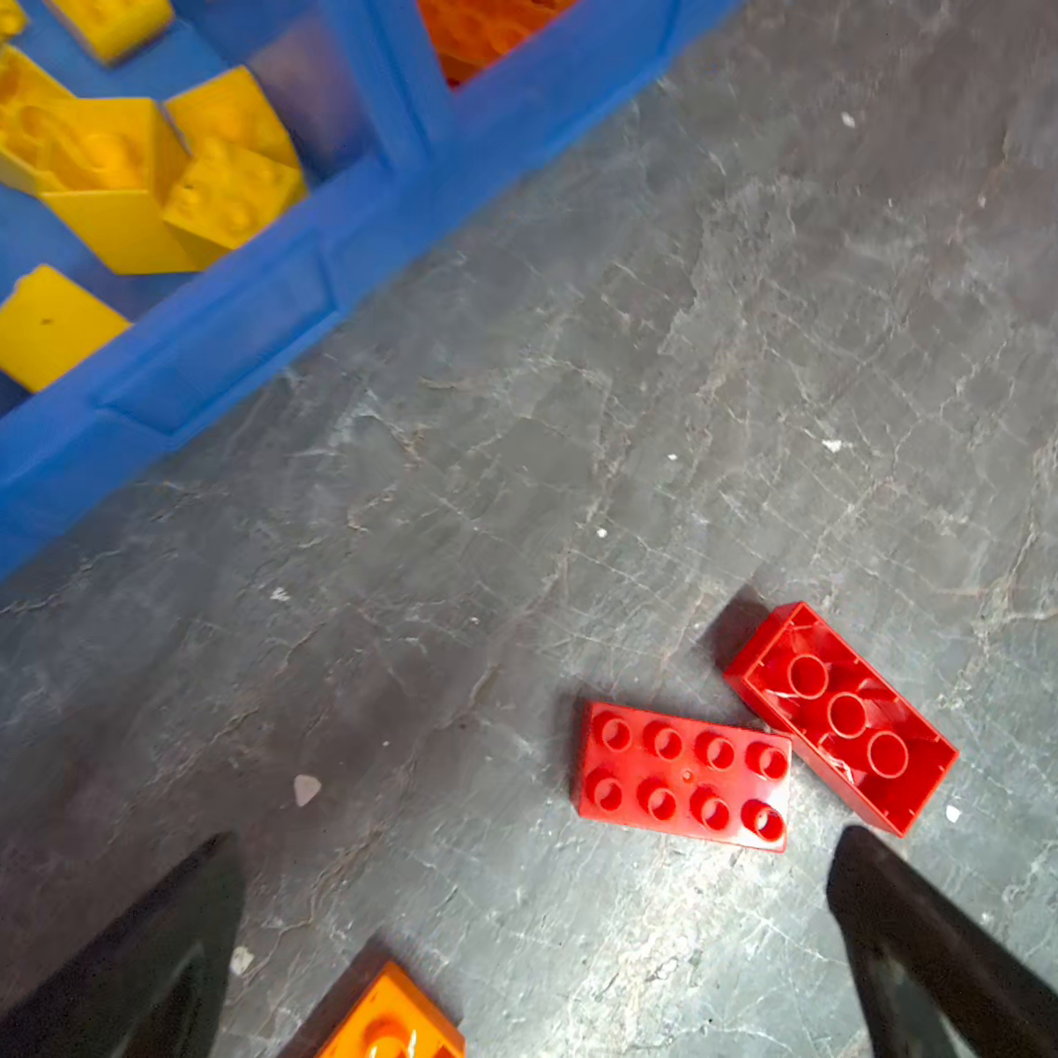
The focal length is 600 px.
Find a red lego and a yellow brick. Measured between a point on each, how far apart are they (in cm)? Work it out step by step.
Red lego: at (800, 677), depth ≈ 19.3 cm
Yellow brick: at (53, 324), depth ≈ 18.0 cm
Offset across the image ≈ 25.3 cm
Depth offset = 19.3 - 18.0 = 1.3 cm
Total distance = √(offset across the image² + depth offset²) = √(25.3² + 1.3²) = 25.3 cm
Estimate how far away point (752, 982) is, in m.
0.189
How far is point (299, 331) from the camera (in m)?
0.192
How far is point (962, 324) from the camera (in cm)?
24.1
